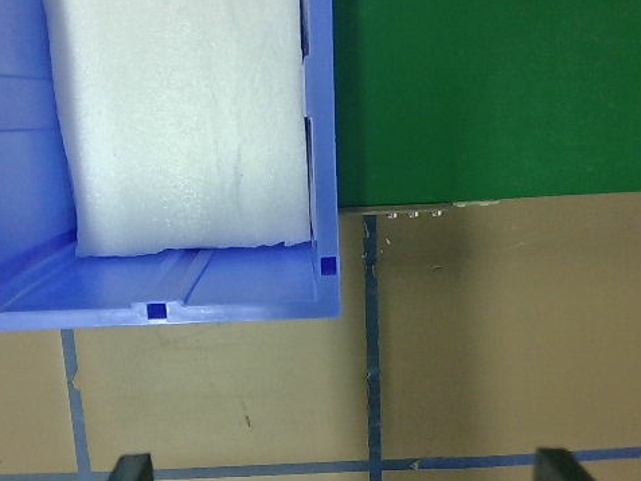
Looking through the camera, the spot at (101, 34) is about 0.406 meters away.
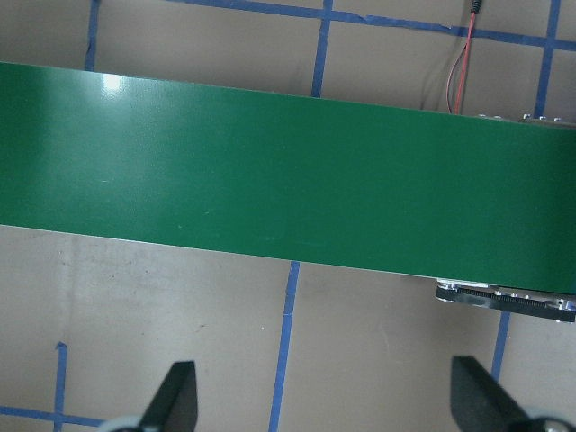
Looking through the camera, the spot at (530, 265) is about 0.382 meters away.
